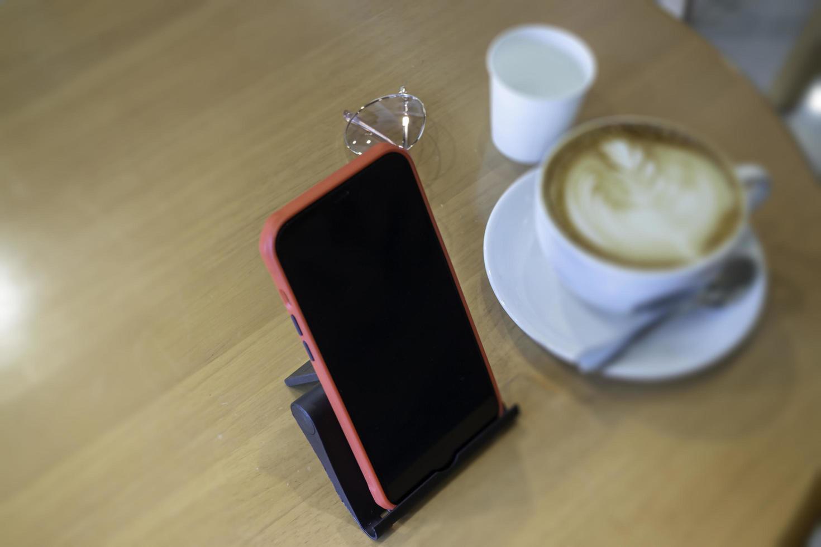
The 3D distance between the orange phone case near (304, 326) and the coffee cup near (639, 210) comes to 0.171 meters.
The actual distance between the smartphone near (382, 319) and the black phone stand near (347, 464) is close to 0.089 meters.
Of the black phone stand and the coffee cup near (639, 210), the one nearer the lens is the coffee cup.
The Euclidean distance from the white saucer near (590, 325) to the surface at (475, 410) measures 0.096 meters.
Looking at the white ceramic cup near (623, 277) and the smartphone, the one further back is the smartphone.
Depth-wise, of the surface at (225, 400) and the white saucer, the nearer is the white saucer.
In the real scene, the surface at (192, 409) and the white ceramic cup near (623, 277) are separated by 0.277 meters, point to point.
